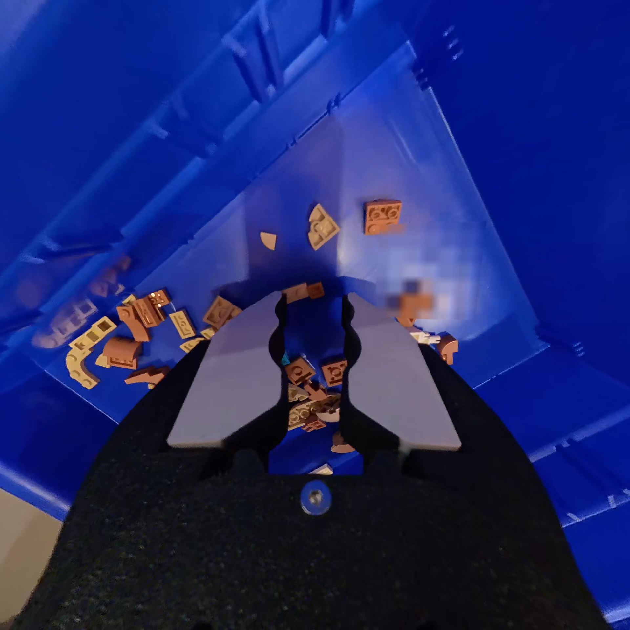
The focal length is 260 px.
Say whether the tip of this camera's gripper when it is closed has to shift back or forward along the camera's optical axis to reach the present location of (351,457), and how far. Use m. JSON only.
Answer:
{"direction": "forward", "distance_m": 0.054}

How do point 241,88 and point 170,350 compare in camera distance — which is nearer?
point 241,88

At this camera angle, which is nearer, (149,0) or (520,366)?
(149,0)

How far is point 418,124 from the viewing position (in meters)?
0.119

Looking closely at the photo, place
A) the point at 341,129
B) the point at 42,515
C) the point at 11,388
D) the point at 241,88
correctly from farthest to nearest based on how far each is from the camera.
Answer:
1. the point at 42,515
2. the point at 11,388
3. the point at 341,129
4. the point at 241,88

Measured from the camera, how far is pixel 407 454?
0.063 m

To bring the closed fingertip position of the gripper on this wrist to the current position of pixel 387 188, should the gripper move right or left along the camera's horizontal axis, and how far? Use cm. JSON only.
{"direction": "right", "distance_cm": 3.6}

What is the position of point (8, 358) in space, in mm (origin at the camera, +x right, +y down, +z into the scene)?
(-130, 18, 112)

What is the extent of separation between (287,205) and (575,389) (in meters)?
0.180

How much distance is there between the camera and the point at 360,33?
0.078m

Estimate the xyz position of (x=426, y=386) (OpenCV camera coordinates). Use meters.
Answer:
(0.033, 0.021, 0.078)

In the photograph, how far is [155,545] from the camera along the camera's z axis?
0.142 ft

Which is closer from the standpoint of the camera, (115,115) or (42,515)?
(115,115)

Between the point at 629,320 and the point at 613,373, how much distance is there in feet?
0.154

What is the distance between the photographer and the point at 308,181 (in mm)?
127

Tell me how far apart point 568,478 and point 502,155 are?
14.5 cm

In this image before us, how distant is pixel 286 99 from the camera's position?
0.083 meters

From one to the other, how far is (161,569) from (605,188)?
0.144 metres

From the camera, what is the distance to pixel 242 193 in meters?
0.128

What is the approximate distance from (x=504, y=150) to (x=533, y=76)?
0.091ft

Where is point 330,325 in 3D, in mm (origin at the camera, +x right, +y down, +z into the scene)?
(9, 6, 157)

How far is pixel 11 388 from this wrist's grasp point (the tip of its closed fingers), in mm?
176

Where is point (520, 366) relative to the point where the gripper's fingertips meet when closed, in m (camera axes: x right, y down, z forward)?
(0.131, 0.042, 0.024)

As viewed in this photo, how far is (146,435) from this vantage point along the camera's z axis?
0.063 metres

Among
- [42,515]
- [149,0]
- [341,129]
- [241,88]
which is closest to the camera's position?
[149,0]

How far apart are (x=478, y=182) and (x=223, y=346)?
137mm

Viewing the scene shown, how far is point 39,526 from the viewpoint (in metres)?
0.222
